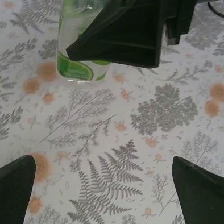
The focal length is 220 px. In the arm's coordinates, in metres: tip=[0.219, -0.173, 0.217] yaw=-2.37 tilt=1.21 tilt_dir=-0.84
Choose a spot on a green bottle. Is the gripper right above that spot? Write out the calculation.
Green bottle: pixel (77, 61)
Spot straight below the gripper: (88, 189)
Offset right in the picture ≈ -0.021 m
Offset up in the picture ≈ 0.100 m
Picture right, in the arm's axes = (cos(yaw), sin(yaw)) = (cos(-2.37), sin(-2.37)) = (-0.717, -0.697)
Picture up, in the arm's axes = (-sin(yaw), cos(yaw)) = (0.697, -0.717)
Move = offset right × picture right + offset up × picture up = -0.021 × (-0.717, -0.697) + 0.100 × (0.697, -0.717) = (0.085, -0.057) m
Target = tip + move = (0.219, -0.173) + (0.085, -0.057) = (0.304, -0.230) m
Distance to move = √(0.085² + (-0.057)²) = 0.102 m
Lined up (within 0.02 m)? 0.102 ≥ 0.02, so no
